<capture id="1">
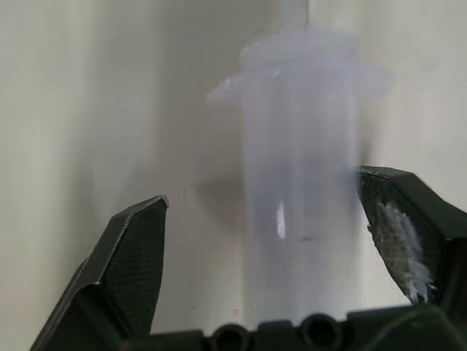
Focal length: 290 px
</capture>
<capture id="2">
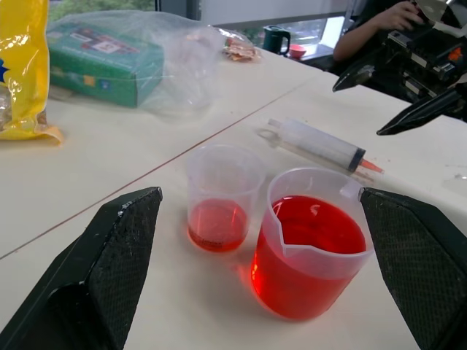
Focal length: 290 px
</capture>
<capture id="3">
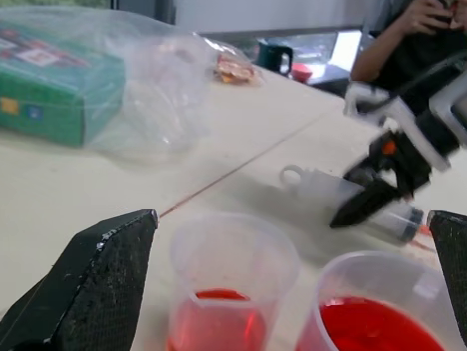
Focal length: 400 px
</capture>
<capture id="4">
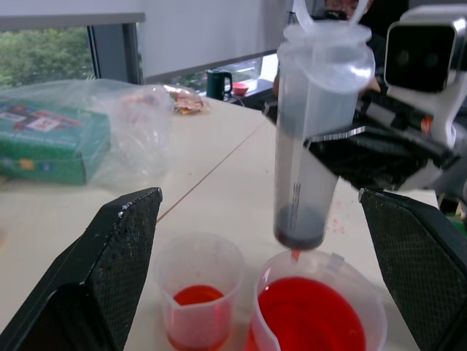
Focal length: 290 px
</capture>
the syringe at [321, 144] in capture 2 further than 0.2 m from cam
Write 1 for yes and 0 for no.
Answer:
1
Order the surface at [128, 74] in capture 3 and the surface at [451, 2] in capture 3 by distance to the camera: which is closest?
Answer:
The surface at [128, 74] in capture 3
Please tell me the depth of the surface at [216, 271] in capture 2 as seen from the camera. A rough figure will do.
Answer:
0.27 m
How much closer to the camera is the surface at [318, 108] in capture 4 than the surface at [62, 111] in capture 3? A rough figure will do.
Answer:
0.28 m
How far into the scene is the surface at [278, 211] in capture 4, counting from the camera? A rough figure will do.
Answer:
0.18 m
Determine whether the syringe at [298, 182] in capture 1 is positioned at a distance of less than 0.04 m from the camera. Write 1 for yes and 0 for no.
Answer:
0
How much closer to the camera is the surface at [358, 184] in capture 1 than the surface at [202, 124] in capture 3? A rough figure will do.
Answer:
0.45 m
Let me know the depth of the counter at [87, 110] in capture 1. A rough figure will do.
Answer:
0.12 m
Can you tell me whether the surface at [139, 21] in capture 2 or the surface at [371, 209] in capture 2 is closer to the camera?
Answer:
The surface at [371, 209] in capture 2
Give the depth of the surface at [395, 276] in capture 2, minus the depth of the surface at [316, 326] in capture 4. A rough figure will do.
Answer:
-0.16 m
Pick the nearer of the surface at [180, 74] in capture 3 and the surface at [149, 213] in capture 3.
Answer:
The surface at [149, 213] in capture 3
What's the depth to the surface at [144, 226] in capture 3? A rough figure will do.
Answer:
0.09 m
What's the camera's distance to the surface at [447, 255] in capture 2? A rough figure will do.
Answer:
0.06 m
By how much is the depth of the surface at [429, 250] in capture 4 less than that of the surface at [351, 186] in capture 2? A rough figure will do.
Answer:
0.17 m
